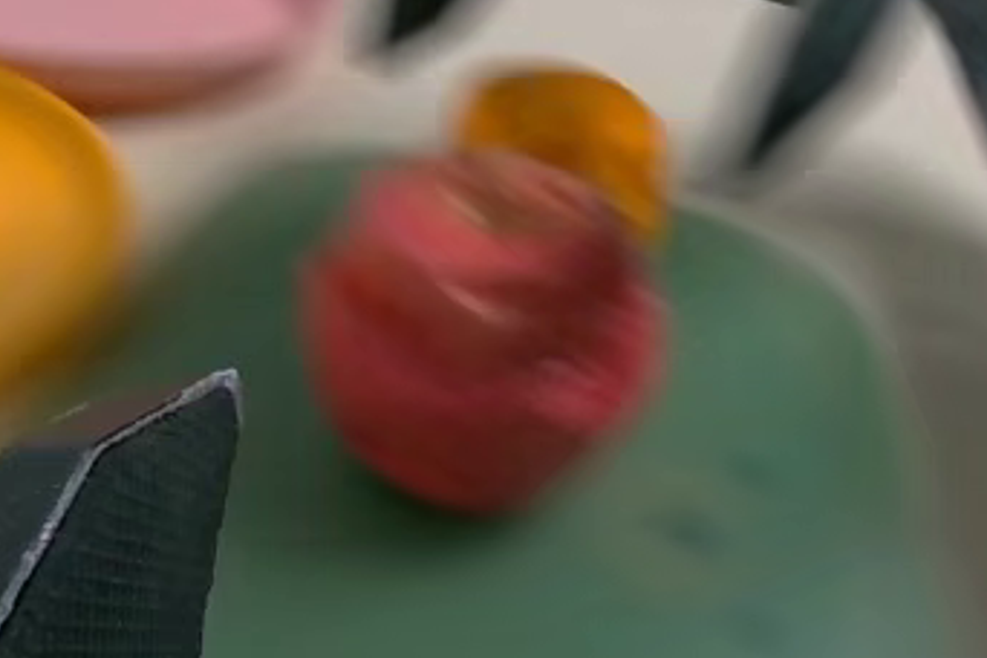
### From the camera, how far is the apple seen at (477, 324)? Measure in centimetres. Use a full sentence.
From the lens, the apple seen at (477, 324) is about 21.9 cm away.

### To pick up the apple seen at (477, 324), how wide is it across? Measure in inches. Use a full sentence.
In reality, the apple seen at (477, 324) is 2.9 in wide.

